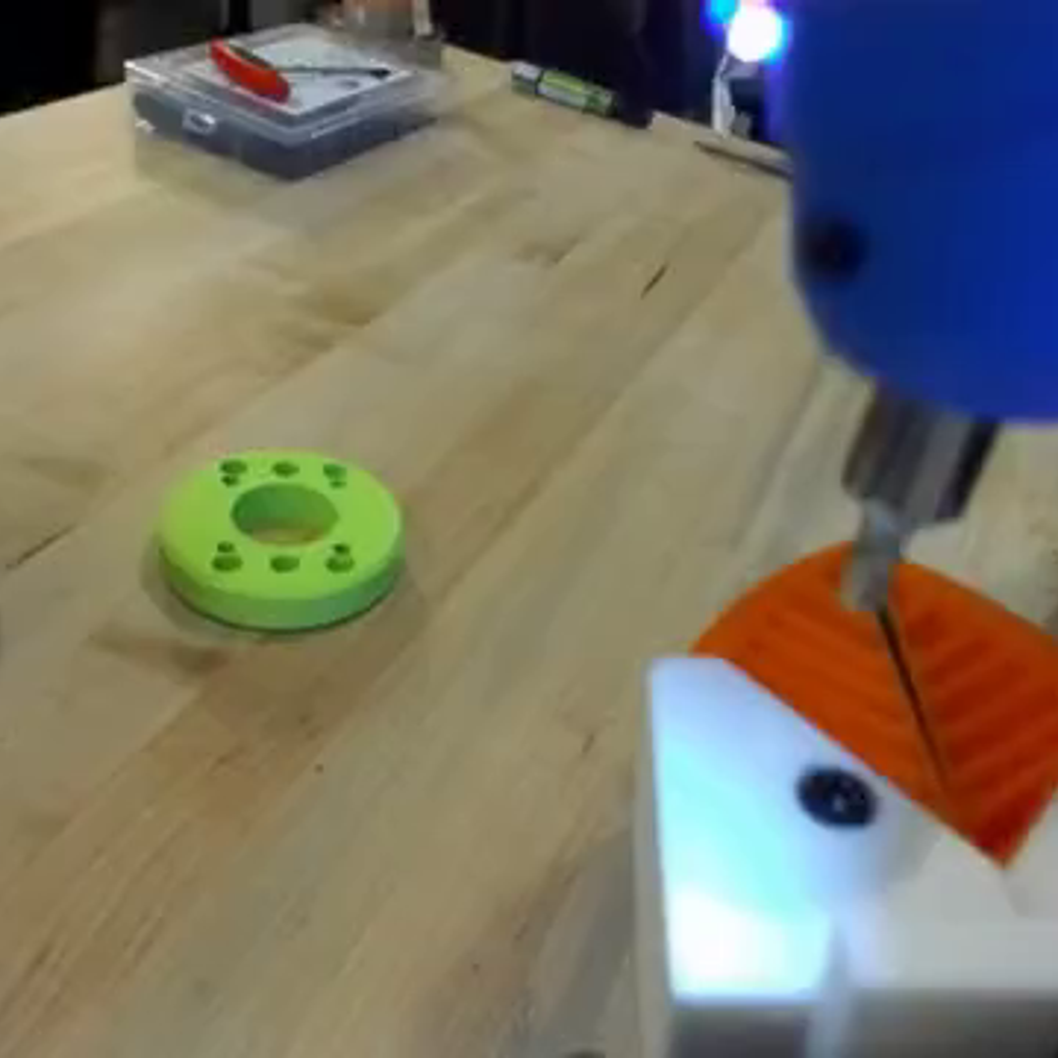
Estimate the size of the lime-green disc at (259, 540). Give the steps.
Real size ≈ 8.4 cm
Endpoints: (160, 540), (401, 540)
Size in pixels = 401 − 160 = 241 px
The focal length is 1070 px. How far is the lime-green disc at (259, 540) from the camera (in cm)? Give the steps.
Distance = focal length × real size / size in pixels = 1070 × 8.4 / 241 = 37.3 cm
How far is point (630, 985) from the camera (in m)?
0.30
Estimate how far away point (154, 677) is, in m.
0.35
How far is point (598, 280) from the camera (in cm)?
66.0
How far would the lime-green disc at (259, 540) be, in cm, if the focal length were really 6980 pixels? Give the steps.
Distance = focal length × real size / size in pixels = 6980 × 8.4 / 241 = 243.3 cm
